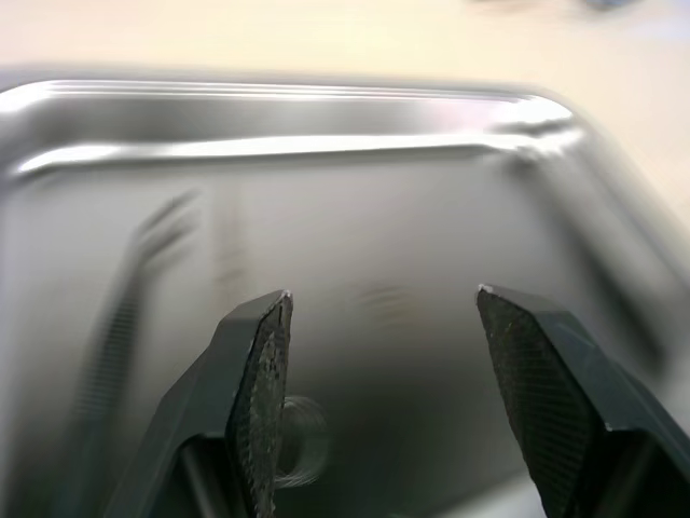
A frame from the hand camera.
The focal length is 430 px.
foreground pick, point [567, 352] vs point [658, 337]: point [567, 352]
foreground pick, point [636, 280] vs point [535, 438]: point [535, 438]
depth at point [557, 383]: 0.066 meters
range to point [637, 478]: 0.056 meters
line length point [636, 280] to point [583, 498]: 0.196 meters
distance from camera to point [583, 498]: 0.060 meters
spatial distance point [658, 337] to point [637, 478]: 0.180 meters
